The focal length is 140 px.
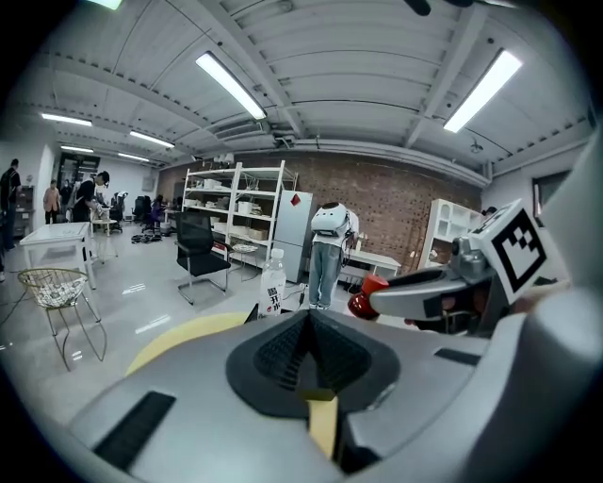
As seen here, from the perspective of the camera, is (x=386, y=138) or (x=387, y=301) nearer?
(x=387, y=301)

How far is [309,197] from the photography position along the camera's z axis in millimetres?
2082

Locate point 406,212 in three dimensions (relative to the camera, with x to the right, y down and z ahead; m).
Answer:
(1.833, -0.480, 2.185)

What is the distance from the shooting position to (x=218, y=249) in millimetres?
2828

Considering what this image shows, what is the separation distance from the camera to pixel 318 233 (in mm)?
1511

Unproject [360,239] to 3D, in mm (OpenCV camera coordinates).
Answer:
(990, -11, 2366)

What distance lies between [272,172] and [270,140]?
0.83 m

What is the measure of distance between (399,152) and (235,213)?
118.36 inches

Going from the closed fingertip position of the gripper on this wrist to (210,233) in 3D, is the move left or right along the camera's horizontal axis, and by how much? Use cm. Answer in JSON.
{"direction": "left", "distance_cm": 120.0}

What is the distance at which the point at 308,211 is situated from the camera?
2.10 metres

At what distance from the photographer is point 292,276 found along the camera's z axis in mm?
2283

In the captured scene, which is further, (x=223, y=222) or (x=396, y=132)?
(x=223, y=222)

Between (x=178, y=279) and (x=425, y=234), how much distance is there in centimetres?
404.7

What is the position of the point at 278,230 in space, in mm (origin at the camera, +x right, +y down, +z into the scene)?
(-398, -148, 2270)

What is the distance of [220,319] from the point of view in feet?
1.36

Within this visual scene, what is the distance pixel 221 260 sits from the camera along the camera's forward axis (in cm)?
159.0

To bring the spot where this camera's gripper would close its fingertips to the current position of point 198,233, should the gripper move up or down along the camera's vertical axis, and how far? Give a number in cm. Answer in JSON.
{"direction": "up", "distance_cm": 13.0}

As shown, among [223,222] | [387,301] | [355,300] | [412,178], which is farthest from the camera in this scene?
[223,222]

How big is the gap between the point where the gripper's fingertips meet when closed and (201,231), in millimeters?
1906

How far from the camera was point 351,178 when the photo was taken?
241.9cm

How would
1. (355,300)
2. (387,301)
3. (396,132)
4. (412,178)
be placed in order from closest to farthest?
(387,301) < (355,300) < (396,132) < (412,178)

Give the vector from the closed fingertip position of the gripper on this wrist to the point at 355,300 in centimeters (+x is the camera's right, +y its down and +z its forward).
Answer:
(6.0, 2.5, 6.0)

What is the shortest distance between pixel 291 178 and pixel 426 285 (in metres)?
2.84

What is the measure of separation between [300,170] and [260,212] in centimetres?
117.3

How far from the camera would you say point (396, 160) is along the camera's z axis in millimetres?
2125

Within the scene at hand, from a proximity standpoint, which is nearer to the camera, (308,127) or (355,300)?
(355,300)

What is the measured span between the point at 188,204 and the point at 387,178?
169.83 inches
